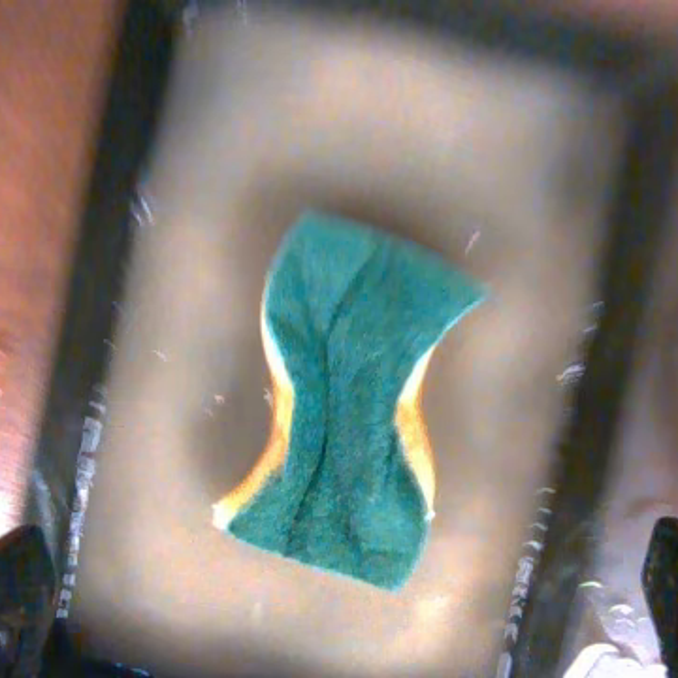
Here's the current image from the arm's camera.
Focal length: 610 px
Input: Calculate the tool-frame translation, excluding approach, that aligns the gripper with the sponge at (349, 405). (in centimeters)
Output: Shift 0.1cm left and 3.3cm down.
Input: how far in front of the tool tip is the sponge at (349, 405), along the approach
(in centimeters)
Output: 9.6cm along the approach axis.
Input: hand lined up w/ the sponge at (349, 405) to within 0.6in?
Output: No
